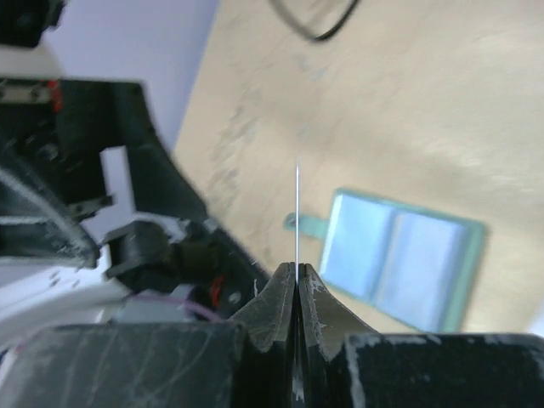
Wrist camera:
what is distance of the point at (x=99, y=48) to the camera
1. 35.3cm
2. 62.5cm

2. 62.5cm

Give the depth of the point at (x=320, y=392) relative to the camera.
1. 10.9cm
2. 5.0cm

2. 5.0cm

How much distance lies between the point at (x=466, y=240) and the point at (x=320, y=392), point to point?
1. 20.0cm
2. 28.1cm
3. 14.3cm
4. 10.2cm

2. 28.1cm

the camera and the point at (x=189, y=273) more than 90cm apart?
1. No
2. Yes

1. No

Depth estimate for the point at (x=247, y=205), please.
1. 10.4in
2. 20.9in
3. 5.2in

2. 20.9in

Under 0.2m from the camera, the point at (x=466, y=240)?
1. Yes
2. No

2. No

